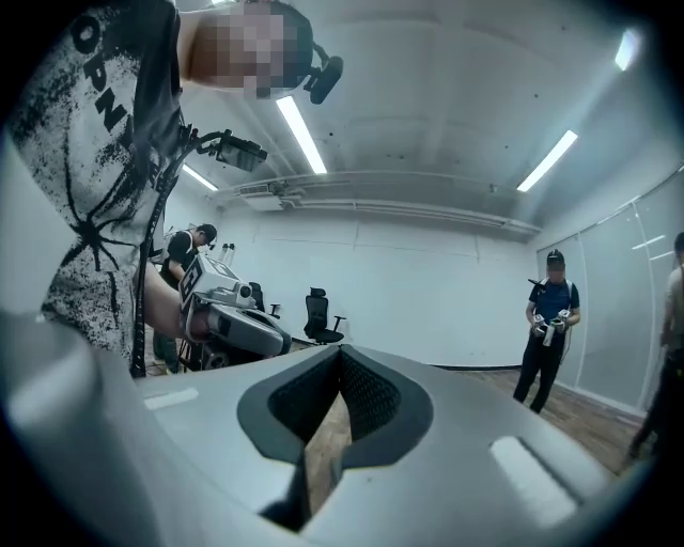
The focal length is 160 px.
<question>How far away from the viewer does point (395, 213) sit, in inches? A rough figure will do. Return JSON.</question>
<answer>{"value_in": 114}</answer>
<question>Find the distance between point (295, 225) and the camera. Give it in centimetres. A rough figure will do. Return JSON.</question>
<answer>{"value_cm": 380}</answer>
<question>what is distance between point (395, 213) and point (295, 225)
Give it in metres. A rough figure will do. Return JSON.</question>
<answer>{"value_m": 2.35}</answer>
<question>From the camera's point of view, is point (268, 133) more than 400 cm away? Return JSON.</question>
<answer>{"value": false}</answer>
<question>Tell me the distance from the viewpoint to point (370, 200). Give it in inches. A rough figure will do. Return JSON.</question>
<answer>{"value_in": 109}</answer>
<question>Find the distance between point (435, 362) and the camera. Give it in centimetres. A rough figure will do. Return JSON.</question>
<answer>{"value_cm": 247}</answer>
